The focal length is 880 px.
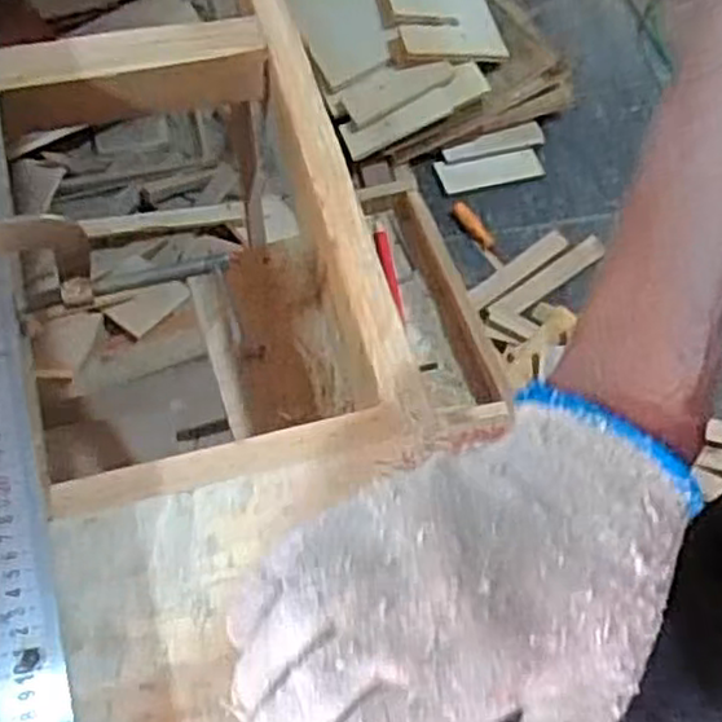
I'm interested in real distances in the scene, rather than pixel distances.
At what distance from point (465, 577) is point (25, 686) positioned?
0.245 metres

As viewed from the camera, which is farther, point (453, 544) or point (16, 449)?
point (16, 449)

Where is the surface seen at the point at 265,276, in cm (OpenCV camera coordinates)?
(-8.1, -7.1, 73.9)

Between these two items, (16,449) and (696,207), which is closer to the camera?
(696,207)

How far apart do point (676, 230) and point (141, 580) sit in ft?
1.090

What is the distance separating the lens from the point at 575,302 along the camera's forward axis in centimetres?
149.5

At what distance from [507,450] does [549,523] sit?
34 mm

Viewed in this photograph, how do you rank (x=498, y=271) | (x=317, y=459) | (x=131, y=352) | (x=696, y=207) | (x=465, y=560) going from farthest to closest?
(x=498, y=271) → (x=131, y=352) → (x=317, y=459) → (x=696, y=207) → (x=465, y=560)

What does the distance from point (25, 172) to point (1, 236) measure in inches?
43.19

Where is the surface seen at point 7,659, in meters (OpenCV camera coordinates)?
(-0.171, 0.145, 0.414)

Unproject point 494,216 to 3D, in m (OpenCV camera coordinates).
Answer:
(0.239, -0.260, 1.622)

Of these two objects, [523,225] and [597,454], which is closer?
[597,454]

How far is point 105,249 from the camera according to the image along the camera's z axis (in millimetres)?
1472

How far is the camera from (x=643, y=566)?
0.284 metres

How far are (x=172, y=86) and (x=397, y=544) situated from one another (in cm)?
54.9

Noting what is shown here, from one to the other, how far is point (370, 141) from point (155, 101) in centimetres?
89.3

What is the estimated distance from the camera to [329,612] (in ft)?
0.957

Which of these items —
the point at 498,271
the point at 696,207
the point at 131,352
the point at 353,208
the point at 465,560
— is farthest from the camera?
the point at 498,271

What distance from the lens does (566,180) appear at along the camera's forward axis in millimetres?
1657

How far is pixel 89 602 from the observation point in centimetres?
46.1

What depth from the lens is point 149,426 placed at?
1274mm

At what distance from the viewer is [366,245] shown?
631mm

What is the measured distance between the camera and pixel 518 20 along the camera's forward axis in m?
1.696
